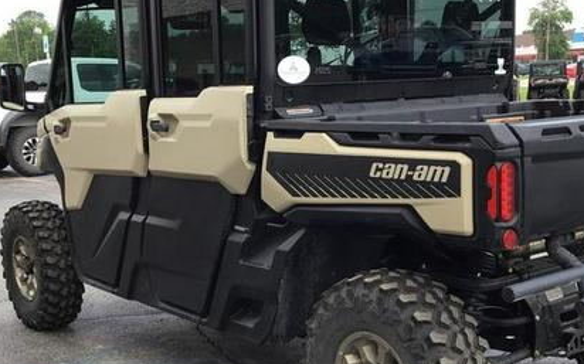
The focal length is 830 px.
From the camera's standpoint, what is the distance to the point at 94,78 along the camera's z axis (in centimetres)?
481

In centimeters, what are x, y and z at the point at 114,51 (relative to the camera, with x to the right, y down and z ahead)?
(-95, -70, 453)

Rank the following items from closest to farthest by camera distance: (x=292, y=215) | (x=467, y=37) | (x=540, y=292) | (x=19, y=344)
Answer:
1. (x=540, y=292)
2. (x=292, y=215)
3. (x=467, y=37)
4. (x=19, y=344)

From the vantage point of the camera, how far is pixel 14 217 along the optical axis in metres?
5.50

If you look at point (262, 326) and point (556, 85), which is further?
point (556, 85)

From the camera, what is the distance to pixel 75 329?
5.63 m

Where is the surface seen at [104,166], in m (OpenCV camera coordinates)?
(-1.02, -0.09, 4.60)

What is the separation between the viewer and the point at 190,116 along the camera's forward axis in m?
3.92

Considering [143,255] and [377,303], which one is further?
[143,255]

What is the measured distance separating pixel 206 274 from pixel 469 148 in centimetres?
166

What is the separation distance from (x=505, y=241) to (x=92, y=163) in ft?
8.84

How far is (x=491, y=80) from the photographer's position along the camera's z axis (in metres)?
4.49

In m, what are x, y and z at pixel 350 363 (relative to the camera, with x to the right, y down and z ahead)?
(0.23, 0.71, 3.28)

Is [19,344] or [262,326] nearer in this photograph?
[262,326]

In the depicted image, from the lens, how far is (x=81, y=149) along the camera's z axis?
189 inches

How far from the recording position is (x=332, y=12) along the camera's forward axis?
3796mm

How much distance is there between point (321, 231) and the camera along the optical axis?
3.56 metres

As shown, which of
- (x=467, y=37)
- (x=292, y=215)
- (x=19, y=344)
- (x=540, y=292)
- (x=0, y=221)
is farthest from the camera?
(x=0, y=221)

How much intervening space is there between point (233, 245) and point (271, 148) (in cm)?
55

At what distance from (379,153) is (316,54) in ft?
2.88

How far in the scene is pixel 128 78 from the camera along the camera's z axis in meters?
4.42

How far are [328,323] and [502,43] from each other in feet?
6.63

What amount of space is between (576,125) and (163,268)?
88.1 inches
